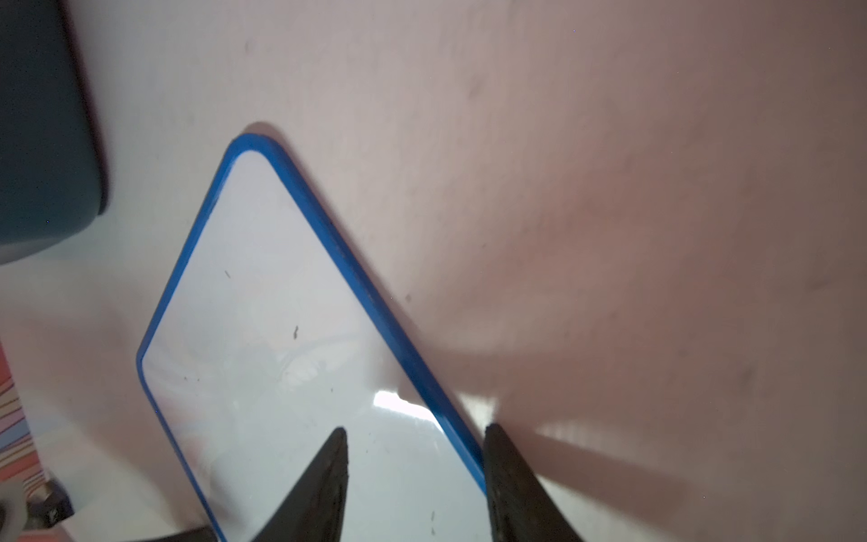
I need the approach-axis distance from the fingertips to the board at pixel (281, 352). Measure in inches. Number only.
1.8
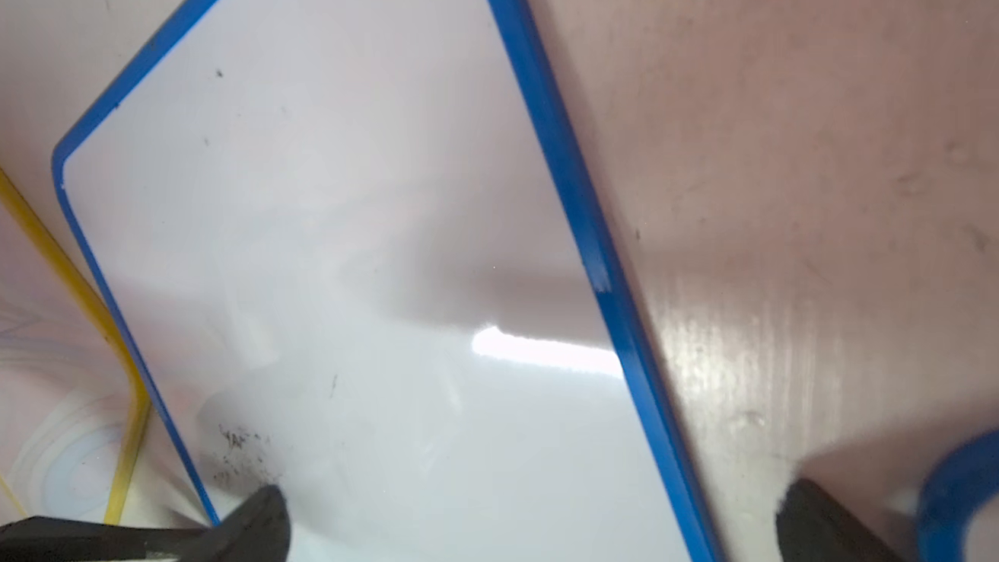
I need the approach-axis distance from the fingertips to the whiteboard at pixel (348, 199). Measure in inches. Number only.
2.3
